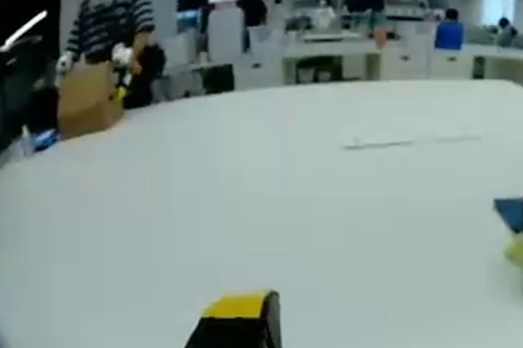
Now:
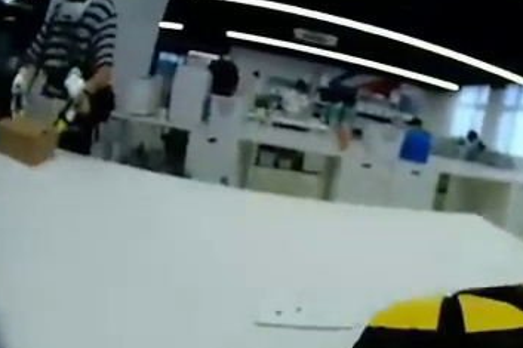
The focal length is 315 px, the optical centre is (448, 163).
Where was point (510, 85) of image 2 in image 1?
out of view
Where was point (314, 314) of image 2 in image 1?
[385, 139]
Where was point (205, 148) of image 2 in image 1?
[251, 74]
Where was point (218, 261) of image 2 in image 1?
[303, 125]
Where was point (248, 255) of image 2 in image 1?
[325, 118]
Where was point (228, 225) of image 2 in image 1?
[303, 107]
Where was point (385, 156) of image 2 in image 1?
[422, 47]
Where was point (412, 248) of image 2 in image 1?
[454, 101]
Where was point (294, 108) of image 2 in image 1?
[323, 25]
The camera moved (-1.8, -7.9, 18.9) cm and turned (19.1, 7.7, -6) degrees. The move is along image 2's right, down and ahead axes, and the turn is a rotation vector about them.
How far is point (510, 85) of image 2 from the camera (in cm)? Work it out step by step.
In image 1: out of view, so can't triangulate
Estimated depth ≈ 564.5 cm
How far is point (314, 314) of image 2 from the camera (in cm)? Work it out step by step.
In image 1: (385, 139)
Lens distortion: too large to triangulate
Estimated depth ≈ 37.7 cm
